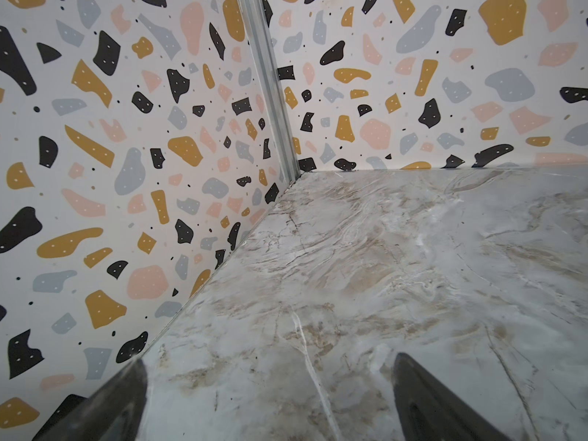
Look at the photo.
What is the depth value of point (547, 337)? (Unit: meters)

0.221 m

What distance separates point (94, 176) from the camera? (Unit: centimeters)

29.2 cm

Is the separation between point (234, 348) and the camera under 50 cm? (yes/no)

Yes

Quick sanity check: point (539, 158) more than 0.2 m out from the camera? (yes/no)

Yes

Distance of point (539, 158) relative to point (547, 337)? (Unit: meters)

0.326 m

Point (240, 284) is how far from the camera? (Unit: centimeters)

34.7 cm

